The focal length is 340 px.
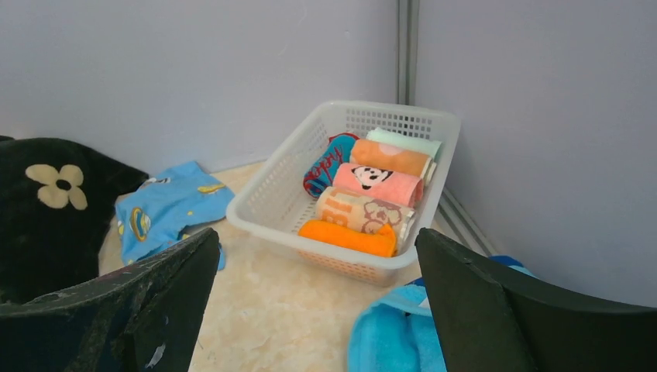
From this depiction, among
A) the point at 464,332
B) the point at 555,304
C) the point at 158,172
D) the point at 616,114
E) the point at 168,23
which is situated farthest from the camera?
the point at 158,172

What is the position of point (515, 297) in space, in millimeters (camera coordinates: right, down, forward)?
(42, 25, 75)

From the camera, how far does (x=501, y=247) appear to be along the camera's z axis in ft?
1.65

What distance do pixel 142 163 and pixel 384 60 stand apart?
0.55m

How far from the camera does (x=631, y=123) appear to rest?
0.28 meters

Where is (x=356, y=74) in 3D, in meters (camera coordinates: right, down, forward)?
(0.055, -0.229, 0.677)

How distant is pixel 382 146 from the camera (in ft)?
1.82

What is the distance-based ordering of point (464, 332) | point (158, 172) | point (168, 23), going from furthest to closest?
1. point (158, 172)
2. point (168, 23)
3. point (464, 332)

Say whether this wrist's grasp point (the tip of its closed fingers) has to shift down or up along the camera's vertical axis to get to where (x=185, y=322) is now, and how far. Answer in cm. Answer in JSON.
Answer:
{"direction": "down", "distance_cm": 2.5}

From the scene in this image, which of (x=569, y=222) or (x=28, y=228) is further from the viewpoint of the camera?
(x=28, y=228)

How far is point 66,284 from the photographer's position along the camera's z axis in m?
0.47

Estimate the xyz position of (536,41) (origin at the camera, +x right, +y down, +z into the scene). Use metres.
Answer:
(0.222, -0.157, 0.353)

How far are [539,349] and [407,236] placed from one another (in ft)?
1.26

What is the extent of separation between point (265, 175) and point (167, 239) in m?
0.21

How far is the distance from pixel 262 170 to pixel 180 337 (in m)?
0.41

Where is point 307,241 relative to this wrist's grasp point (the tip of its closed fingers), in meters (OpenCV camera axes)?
(-0.021, 0.042, 0.245)

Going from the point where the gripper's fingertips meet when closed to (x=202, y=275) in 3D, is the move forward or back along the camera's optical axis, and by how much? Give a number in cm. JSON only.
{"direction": "back", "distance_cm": 2.1}

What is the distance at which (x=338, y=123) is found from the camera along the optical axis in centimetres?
64.7

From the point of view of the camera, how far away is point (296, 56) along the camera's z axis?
2.069ft

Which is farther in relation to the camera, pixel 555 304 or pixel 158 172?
pixel 158 172

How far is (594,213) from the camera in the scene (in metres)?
0.34

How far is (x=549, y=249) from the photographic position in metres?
0.41

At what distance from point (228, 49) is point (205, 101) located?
0.362ft

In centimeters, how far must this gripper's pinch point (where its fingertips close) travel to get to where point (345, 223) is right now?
32.7

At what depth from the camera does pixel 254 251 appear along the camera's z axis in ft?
1.74

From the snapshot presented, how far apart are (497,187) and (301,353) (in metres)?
0.35

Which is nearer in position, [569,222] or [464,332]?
[464,332]
